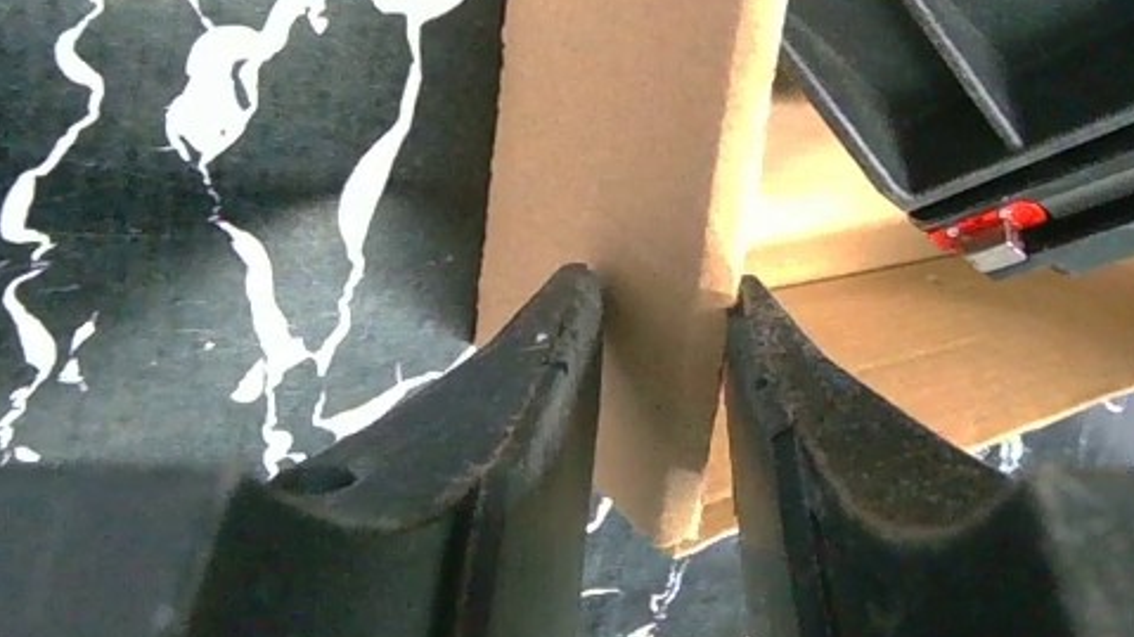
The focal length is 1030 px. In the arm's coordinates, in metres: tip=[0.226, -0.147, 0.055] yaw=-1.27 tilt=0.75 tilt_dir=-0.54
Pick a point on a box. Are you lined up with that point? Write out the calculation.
Box: pixel (673, 174)
Spot straight below the gripper: (521, 187)
Error right in the picture ≈ -0.004 m
Error up in the picture ≈ 0.023 m
Picture right, in the arm's axes = (cos(yaw), sin(yaw)) = (cos(-1.27), sin(-1.27)) = (0.296, -0.955)
Picture up, in the arm's axes = (-sin(yaw), cos(yaw)) = (0.955, 0.296)
Move = error right × picture right + error up × picture up = -0.004 × (0.296, -0.955) + 0.023 × (0.955, 0.296) = (0.021, 0.011) m
Goal = tip + move = (0.226, -0.147) + (0.021, 0.011) = (0.247, -0.136) m
Length of the move = √(0.021² + 0.011²) = 0.024 m
Lined up (within 0.02 m)? 0.024 ≥ 0.02, so no
